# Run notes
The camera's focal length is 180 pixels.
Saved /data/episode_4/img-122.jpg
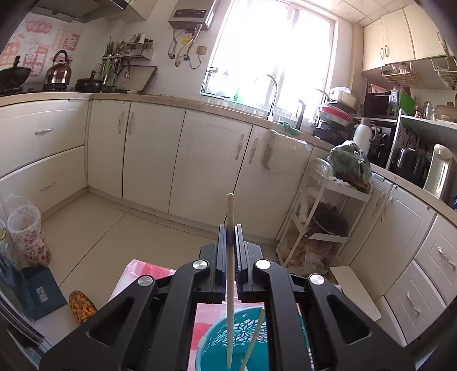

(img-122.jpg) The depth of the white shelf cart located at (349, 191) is 701 mm.
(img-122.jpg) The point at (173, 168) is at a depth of 999 mm.
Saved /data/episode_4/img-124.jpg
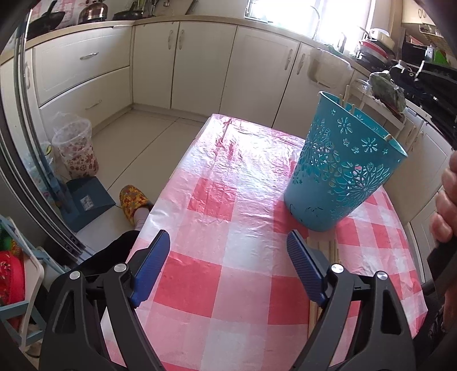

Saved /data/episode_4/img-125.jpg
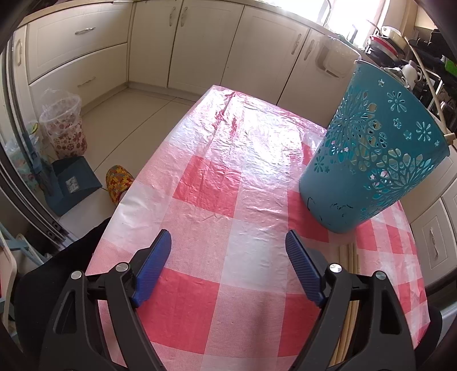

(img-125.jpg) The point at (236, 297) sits 107 mm from the camera.
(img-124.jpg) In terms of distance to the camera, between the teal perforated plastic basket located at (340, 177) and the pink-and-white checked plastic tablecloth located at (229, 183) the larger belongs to the pink-and-white checked plastic tablecloth.
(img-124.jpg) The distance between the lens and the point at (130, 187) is 620 mm.
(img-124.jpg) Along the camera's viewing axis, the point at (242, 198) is 236 mm out.
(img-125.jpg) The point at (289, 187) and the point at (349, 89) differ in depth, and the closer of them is the point at (349, 89).
